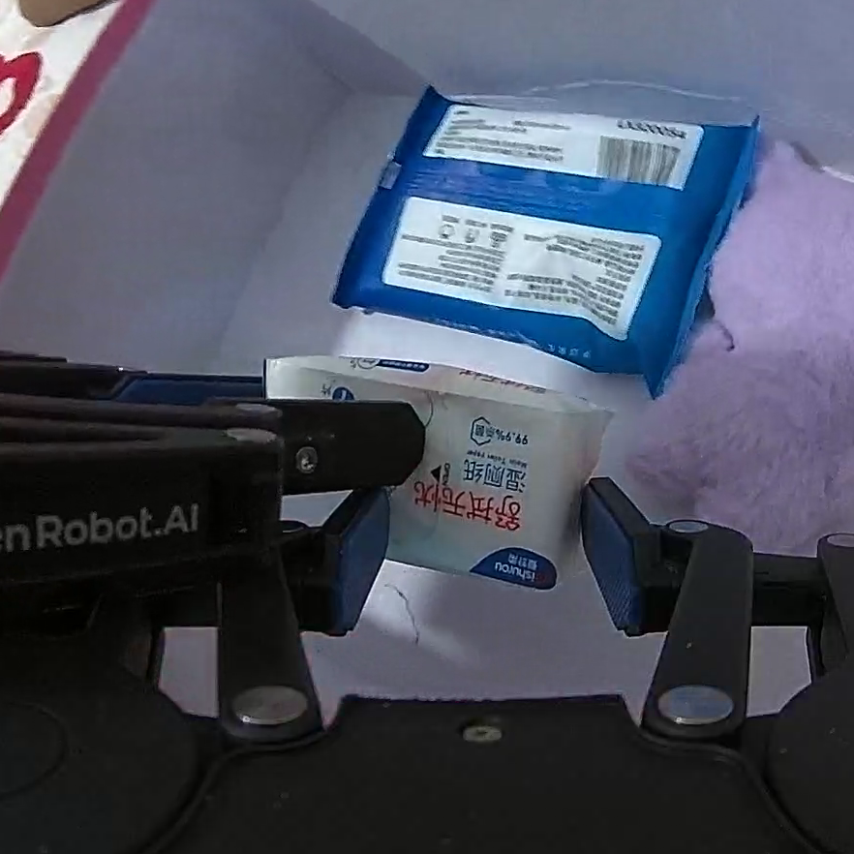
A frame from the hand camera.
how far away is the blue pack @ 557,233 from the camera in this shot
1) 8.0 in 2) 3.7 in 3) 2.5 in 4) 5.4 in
1
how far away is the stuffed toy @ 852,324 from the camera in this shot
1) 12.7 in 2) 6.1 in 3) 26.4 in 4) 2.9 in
2
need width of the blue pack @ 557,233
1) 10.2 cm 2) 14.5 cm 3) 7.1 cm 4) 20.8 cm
3
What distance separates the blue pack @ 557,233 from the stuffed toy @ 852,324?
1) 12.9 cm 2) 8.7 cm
2
